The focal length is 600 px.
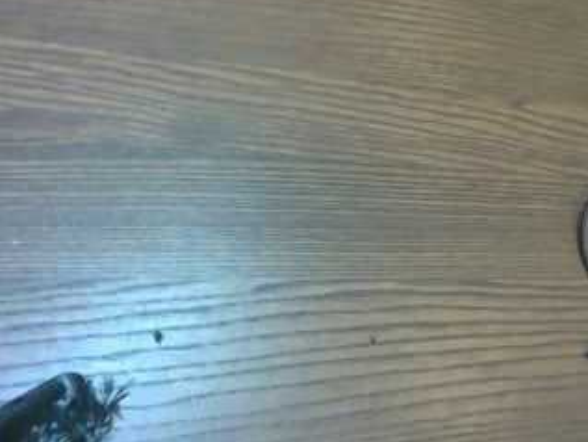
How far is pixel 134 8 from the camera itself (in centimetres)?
45.8

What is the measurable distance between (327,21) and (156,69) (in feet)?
0.47

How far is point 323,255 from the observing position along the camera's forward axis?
0.41 meters

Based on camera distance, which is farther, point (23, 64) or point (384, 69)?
point (384, 69)

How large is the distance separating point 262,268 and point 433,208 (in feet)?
0.44

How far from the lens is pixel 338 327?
395mm

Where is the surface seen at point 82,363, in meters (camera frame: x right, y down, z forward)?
(-0.114, 0.078, 0.364)

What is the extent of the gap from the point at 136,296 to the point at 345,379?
0.14 m

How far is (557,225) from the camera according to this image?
0.46m

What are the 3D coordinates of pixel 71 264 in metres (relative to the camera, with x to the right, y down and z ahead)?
(-0.127, 0.025, 0.383)

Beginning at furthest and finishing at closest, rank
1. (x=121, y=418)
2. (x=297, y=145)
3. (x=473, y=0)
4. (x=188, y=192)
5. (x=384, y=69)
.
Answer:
(x=473, y=0) > (x=384, y=69) > (x=297, y=145) > (x=188, y=192) > (x=121, y=418)

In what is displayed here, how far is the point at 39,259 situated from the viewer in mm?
381

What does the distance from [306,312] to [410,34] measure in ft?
0.85

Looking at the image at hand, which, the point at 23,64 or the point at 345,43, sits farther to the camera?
the point at 345,43

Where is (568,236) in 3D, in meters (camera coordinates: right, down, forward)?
(0.219, 0.014, 0.454)

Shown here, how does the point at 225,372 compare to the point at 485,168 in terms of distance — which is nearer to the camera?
the point at 225,372

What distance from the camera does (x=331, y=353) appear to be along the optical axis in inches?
15.29

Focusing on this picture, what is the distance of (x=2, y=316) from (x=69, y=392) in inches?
11.86

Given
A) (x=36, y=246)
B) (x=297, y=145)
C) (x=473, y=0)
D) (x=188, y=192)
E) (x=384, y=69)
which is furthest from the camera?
(x=473, y=0)

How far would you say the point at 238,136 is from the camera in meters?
0.43

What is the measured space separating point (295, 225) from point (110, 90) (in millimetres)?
154

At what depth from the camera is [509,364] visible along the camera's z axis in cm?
40.5

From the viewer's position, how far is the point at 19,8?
441 mm
